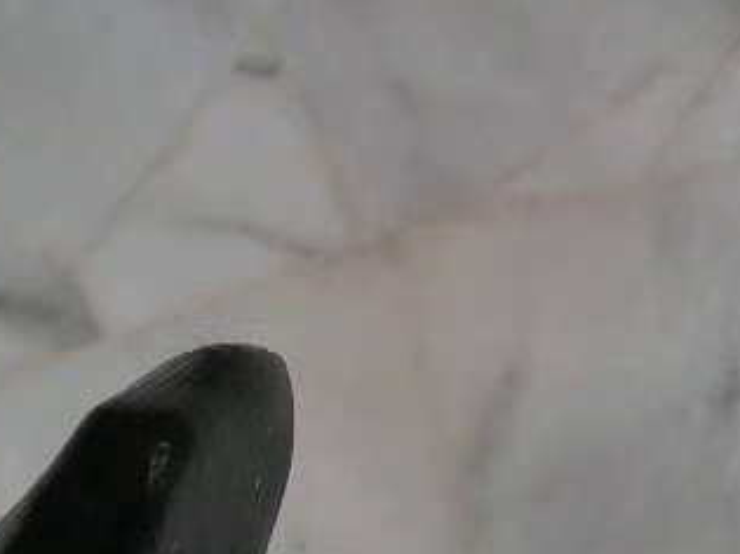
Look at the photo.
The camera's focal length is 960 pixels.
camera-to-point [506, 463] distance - 66.1 centimeters
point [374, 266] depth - 70.7 centimeters
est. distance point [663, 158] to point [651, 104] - 4.5 centimeters
